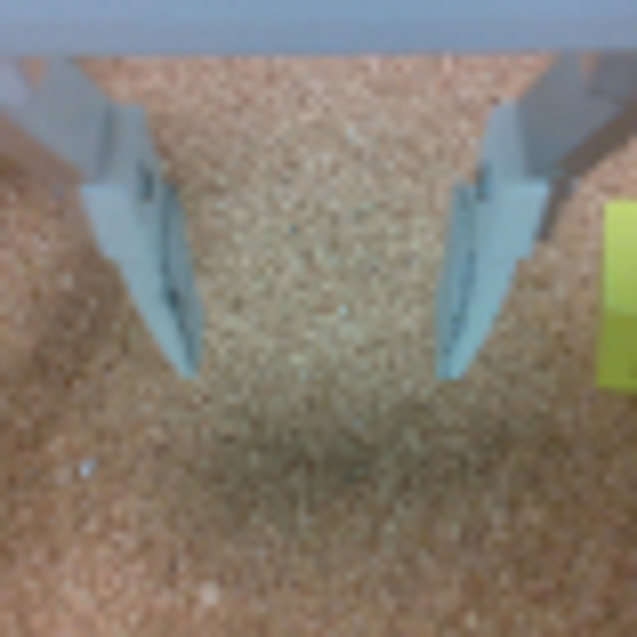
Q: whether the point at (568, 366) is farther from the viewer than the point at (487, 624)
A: Yes
